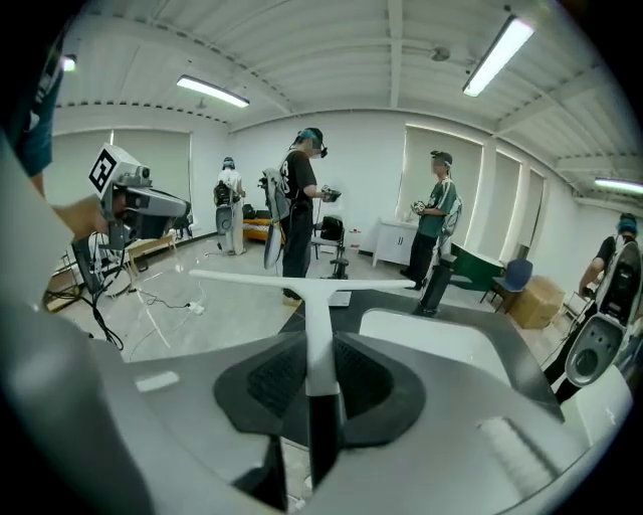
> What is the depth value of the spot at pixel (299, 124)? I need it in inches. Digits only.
100.5
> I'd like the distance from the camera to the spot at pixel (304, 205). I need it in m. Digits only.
1.173
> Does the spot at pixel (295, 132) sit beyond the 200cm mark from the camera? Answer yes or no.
yes
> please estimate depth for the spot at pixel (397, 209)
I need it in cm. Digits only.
261.9
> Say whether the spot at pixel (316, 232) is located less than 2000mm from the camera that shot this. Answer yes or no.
no
